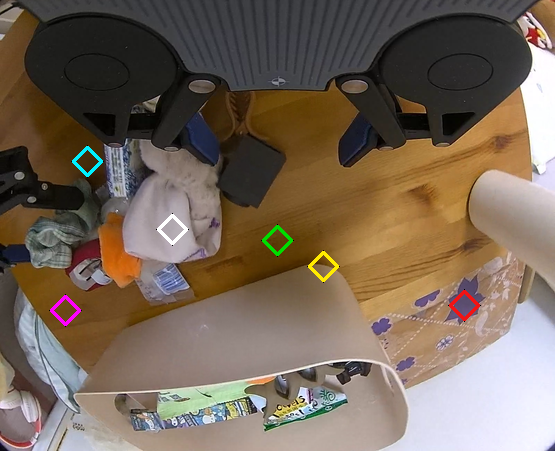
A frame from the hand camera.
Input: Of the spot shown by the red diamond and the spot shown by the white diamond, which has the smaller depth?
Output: the spot shown by the white diamond
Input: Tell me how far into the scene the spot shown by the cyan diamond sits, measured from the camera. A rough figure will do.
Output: 0.19 meters
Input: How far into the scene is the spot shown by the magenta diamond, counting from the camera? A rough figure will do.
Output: 0.25 meters
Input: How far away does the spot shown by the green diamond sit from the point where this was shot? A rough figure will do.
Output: 0.23 meters
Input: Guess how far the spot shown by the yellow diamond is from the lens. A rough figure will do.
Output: 0.22 meters
